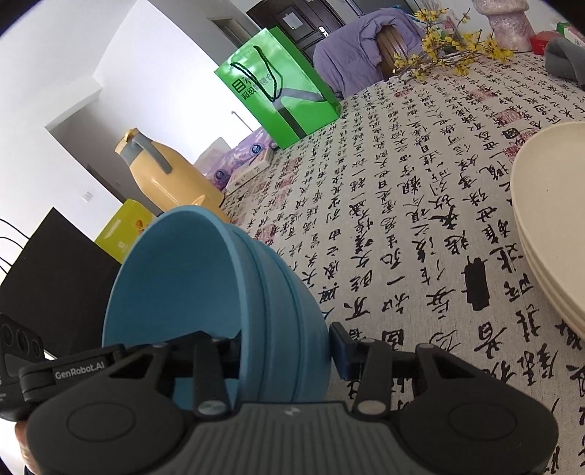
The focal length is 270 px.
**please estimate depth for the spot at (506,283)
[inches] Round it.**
Around 6 inches.

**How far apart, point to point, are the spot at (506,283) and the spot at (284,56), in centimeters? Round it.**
It's about 57 centimeters.

